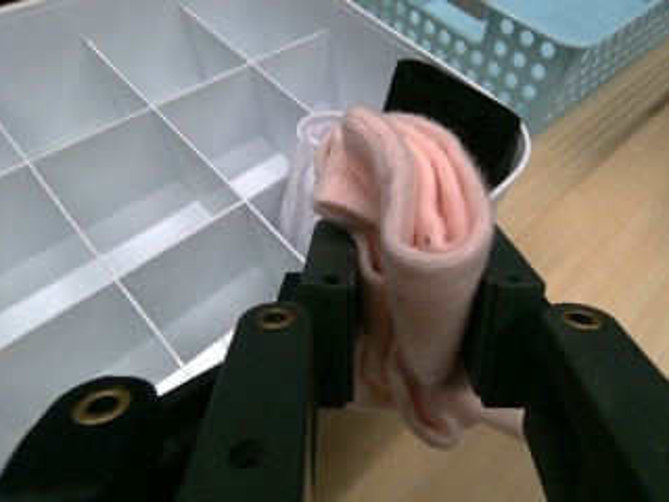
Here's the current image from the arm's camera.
Find the real distance, not the image one, between the pink sock @ 419,239 and the tray @ 86,210. Measure in centimetres. Tell me briefly.
Close to 22.6 cm.
Which one is more distant from the lens: the spot at 164,111 or the pink sock @ 419,239? Answer in a sentence.
That's the spot at 164,111.
the depth at the tray @ 86,210 (centimetres)? Answer in a sentence.
The tray @ 86,210 sits about 25.3 cm away.
closer to camera: the spot at 3,411 or the spot at 483,350? Answer in a sentence.
The spot at 483,350 is closer.
